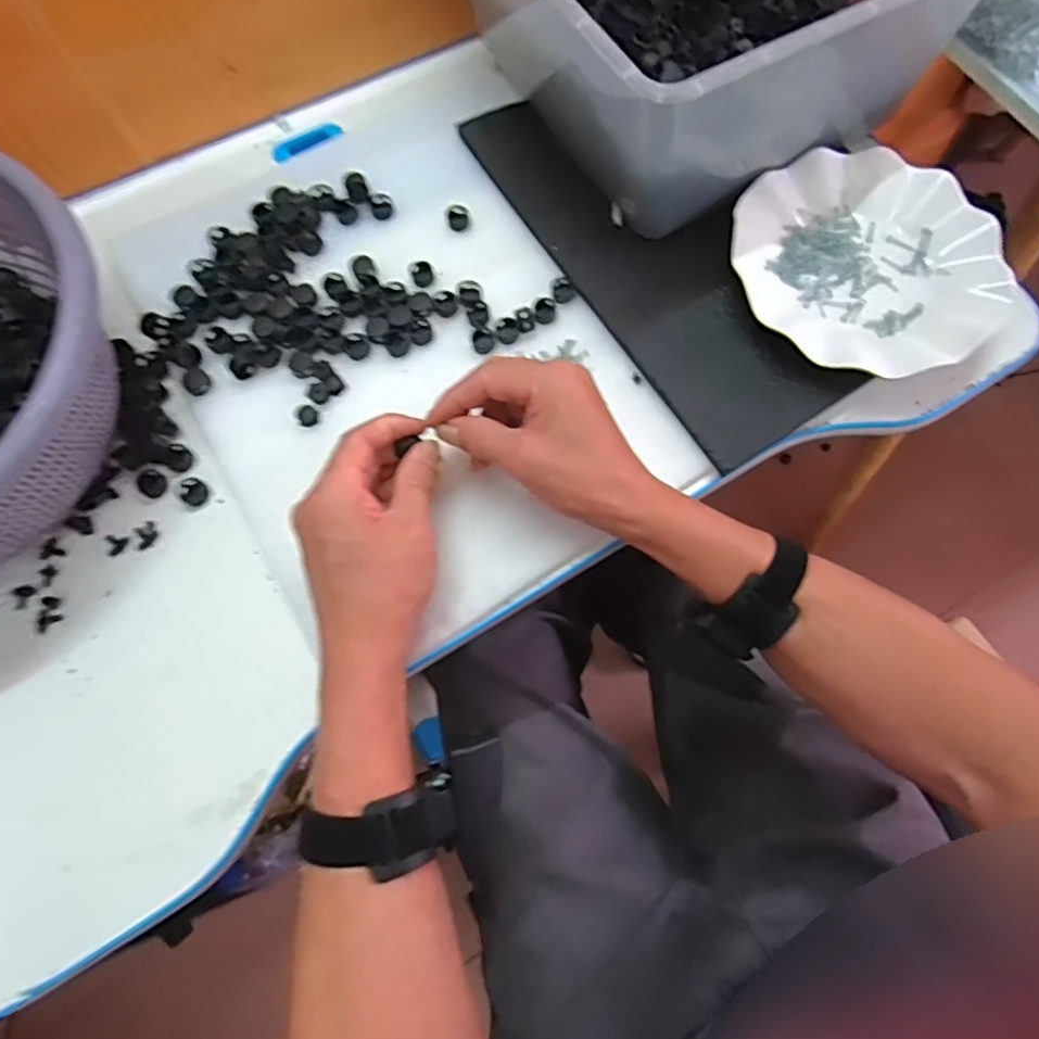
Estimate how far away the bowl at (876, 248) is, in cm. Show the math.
Edges: (732, 266), (1009, 266)
Physical span: about 19.6 cm
Apparent span = 1009 - 732 = 277 px
Focal length: about 670 px
Distance = focal length * physical span / apparent span = 670 * 19.6 / 277 = 47.4 cm
